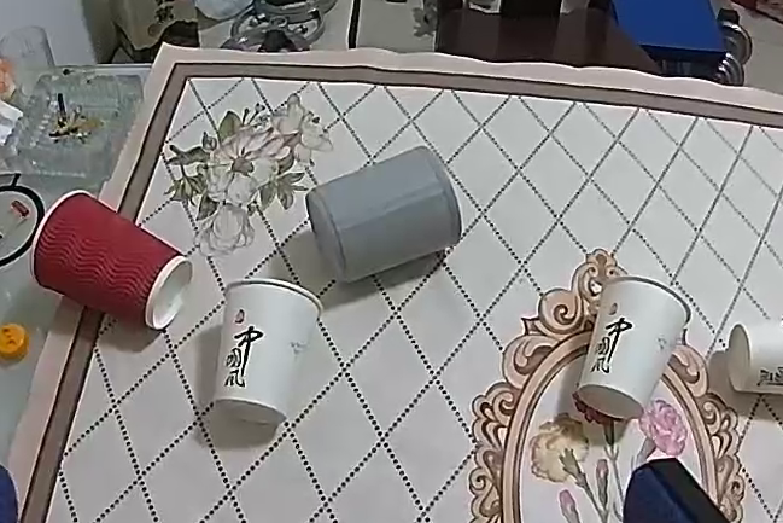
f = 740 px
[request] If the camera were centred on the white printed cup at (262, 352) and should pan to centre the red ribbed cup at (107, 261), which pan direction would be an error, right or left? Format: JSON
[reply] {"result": "right"}
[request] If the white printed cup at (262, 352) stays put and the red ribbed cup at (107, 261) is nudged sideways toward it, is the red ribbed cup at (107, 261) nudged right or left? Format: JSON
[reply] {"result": "right"}
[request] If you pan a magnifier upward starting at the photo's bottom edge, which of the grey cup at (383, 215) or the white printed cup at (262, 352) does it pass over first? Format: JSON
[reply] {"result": "the white printed cup"}
